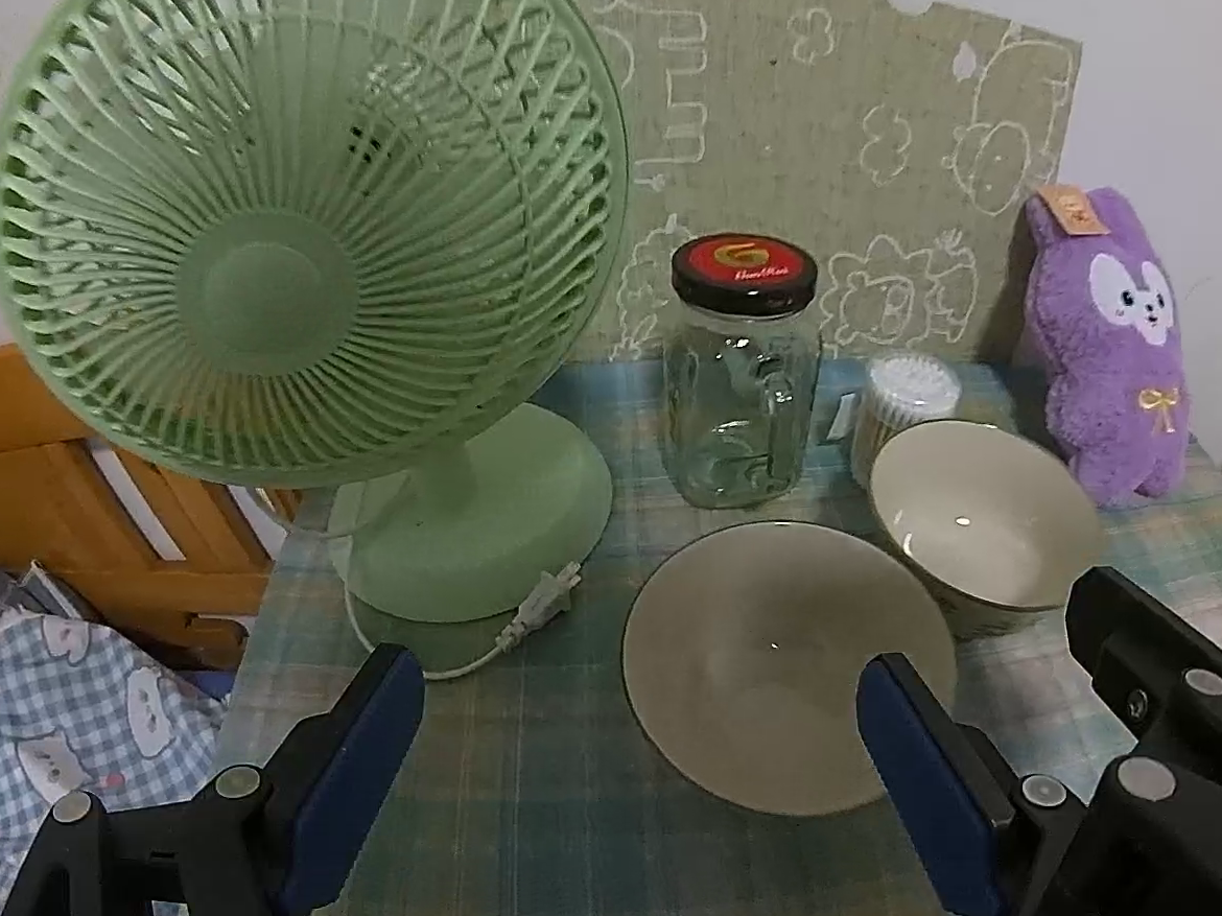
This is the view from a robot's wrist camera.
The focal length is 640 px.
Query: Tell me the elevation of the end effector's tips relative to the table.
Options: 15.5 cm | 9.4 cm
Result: 15.5 cm
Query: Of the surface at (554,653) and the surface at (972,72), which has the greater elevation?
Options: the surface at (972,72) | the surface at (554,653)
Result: the surface at (972,72)
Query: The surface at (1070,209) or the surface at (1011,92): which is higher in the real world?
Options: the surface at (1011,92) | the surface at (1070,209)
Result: the surface at (1011,92)
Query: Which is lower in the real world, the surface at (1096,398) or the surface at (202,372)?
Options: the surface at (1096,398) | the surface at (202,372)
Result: the surface at (1096,398)
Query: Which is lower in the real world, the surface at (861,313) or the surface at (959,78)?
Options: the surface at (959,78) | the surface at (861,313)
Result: the surface at (861,313)
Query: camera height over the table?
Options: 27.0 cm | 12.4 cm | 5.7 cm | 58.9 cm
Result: 27.0 cm
